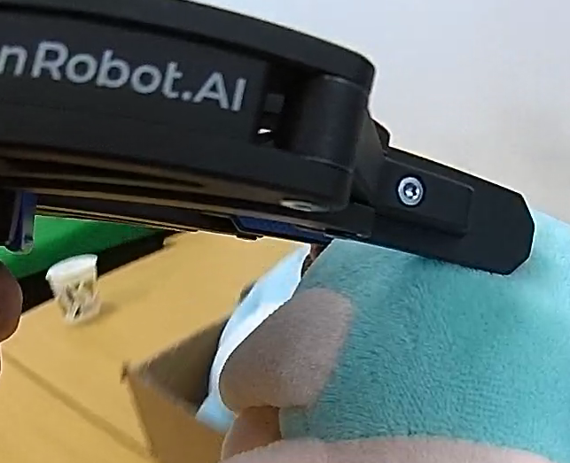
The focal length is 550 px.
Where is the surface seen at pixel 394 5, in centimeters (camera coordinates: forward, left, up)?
(103.1, -19.6, 47.2)

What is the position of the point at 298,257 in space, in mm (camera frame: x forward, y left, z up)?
(450, -11, -21)

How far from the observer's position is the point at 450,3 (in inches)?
37.59

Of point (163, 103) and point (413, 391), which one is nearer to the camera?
point (163, 103)

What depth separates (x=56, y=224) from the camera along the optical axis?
1.33m

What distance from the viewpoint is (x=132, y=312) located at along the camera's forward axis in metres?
0.74

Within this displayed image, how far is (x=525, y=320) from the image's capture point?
0.09 m

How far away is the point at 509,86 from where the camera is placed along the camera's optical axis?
92.3 cm

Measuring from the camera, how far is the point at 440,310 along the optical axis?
0.307ft

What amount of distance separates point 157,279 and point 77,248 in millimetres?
512

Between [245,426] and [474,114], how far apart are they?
38.89 inches

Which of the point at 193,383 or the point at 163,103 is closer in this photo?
the point at 163,103

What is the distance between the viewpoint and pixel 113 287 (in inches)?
33.01

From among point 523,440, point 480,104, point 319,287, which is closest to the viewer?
point 523,440

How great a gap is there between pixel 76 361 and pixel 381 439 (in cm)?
60.5

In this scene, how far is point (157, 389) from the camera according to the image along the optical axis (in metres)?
0.36

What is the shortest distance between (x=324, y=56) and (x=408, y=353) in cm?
5.3
